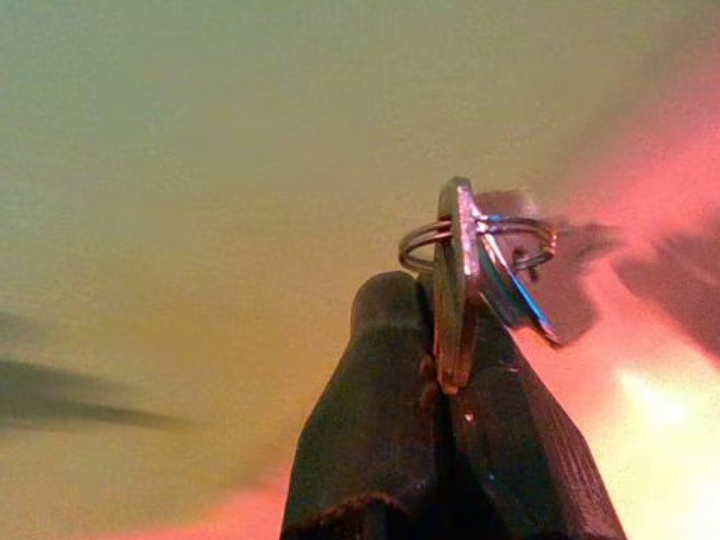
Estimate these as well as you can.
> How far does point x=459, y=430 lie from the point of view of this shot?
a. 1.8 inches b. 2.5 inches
b.
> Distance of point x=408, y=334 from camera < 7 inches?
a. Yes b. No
a.
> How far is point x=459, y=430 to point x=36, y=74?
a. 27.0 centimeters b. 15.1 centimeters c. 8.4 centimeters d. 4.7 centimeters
c.
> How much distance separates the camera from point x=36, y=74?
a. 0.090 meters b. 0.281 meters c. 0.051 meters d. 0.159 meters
a.
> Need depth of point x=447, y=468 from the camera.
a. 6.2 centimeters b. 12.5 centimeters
a.
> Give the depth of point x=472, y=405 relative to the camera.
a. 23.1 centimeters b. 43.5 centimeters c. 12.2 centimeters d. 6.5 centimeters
d.
